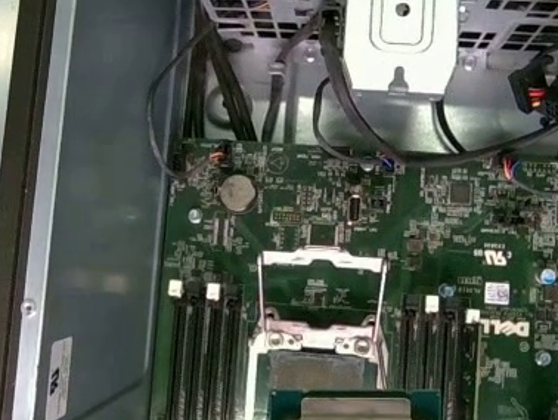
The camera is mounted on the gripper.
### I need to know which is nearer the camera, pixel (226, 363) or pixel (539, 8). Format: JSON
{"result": "pixel (539, 8)"}

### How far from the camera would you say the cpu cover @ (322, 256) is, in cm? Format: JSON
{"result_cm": 32.2}

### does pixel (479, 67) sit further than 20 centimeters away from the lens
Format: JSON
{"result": true}

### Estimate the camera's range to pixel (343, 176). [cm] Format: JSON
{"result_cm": 32.6}

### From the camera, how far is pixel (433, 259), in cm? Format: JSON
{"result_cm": 31.7}

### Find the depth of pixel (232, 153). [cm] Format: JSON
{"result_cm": 33.3}

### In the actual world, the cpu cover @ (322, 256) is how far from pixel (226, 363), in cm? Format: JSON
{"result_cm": 7.8}

